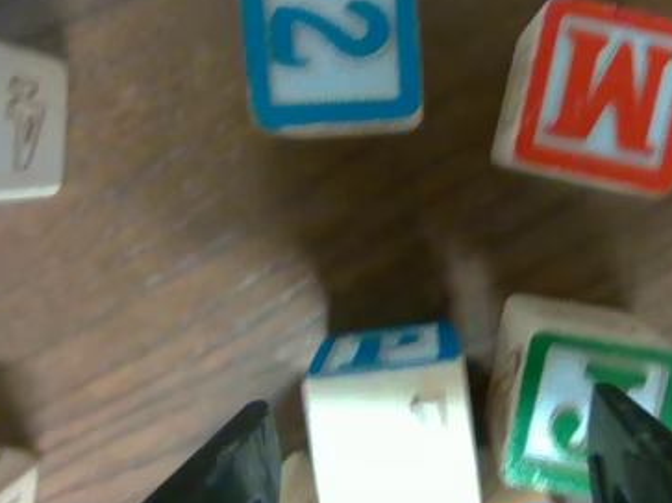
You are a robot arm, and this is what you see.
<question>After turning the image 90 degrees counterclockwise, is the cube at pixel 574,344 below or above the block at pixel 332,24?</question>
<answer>above</answer>
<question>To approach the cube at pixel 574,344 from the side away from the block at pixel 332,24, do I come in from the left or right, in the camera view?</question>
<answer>right</answer>
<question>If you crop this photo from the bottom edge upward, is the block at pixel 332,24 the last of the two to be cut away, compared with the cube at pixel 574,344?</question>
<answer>yes</answer>
